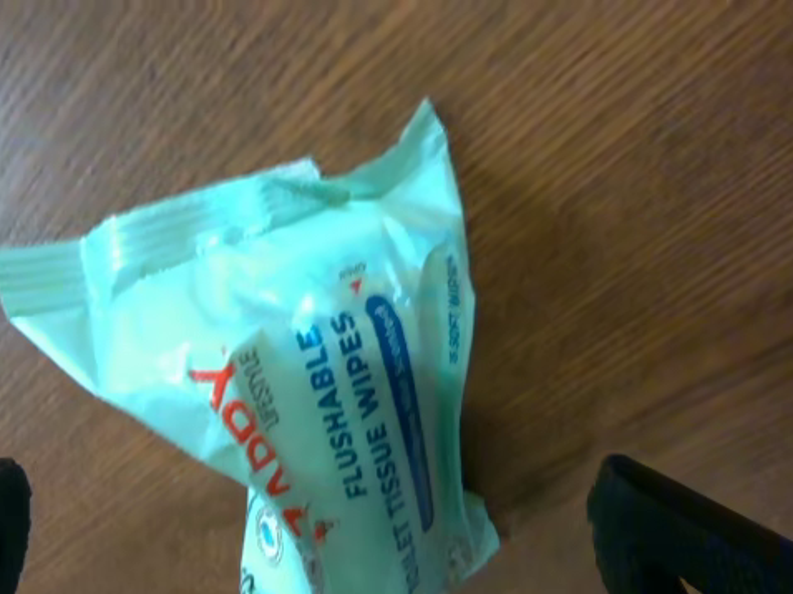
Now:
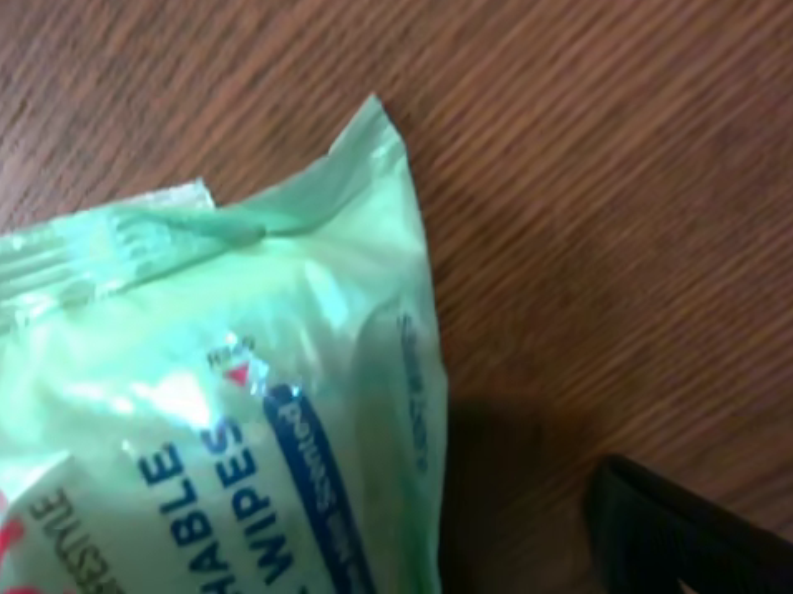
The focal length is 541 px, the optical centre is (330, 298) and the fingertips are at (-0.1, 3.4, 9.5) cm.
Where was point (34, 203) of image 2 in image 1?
[164, 167]
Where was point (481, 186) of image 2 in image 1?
[500, 168]
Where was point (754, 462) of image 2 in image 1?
[683, 375]
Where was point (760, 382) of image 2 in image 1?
[690, 317]
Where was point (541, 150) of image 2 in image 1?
[545, 143]
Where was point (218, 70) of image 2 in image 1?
[314, 74]
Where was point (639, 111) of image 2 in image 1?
[616, 118]
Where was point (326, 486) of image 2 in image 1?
[400, 360]
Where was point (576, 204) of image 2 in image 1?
[567, 184]
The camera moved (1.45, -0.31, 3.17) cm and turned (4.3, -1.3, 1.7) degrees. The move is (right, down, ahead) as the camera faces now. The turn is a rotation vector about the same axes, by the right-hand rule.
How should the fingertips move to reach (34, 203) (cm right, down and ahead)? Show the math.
Match in image 1: (164, 167)
Lens distortion: small
With the camera's turn undone = (164, 167) rotated by (-4.3, 1.3, -1.7) degrees = (177, 215)
Disparity in x = 177 - 34 = 143 px
Pixels from centre = 177 - 330 = -153 px
Depth = (focal length * move right - pixels from centre * move ahead) / disparity = (541 * 1.45 - (-153) * 3.17) / 143 = (784.45 - (-485.01)) / 143 = 1269.46 / 143 = 8.9 cm
Right of the camera = (x - centre x) * depth / focal length = (34 - 330) * 8.9 / 541 = -4.9 cm
Down from the camera = (y - centre y) * depth / focal length = (203 - 298) * 8.9 / 541 = -1.6 cm
Offset = (right, down, depth) - fingertips = (-4.9, -1.6, 8.9) - (-0.1, 3.4, 9.5) = (-4.8, -5.0, -0.6) cm
Between the fingers? no
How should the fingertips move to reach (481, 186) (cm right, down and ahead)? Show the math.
Match in image 1: (500, 168)
Lens distortion: small
With the camera's turn undone = (500, 168) rotated by (-4.3, 1.3, -1.7) degrees = (508, 204)
Disparity in x = 508 - 481 = 27 px
Pixels from centre = 508 - 330 = 178 px
Depth = (focal length * move right - pixels from centre * move ahead) / disparity = (541 * 1.45 - 178 * 3.17) / 27 = (784.45 - 564.26) / 27 = 220.19 / 27 = 8.2 cm
Right of the camera = (x - centre x) * depth / focal length = (481 - 330) * 8.2 / 541 = 2.3 cm
Down from the camera = (y - centre y) * depth / focal length = (186 - 298) * 8.2 / 541 = -1.7 cm
Offset = (right, down, depth) - fingertips = (2.3, -1.7, 8.2) - (-0.1, 3.4, 9.5) = (2.4, -5.1, -1.3) cm
Between the fingers? no
